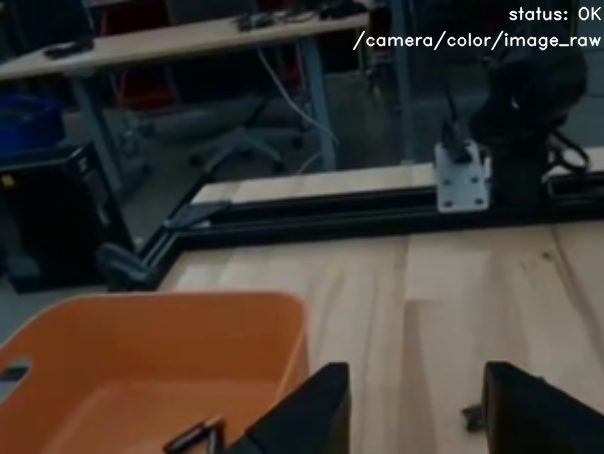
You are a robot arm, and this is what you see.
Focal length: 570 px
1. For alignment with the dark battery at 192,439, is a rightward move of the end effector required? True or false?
false
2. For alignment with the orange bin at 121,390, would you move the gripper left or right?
left
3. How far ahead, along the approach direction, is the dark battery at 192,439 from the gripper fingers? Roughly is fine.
about 22 centimetres
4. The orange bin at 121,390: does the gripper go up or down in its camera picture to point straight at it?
down
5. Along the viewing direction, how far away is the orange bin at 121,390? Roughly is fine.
about 43 centimetres
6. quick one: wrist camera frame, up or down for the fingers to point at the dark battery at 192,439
down
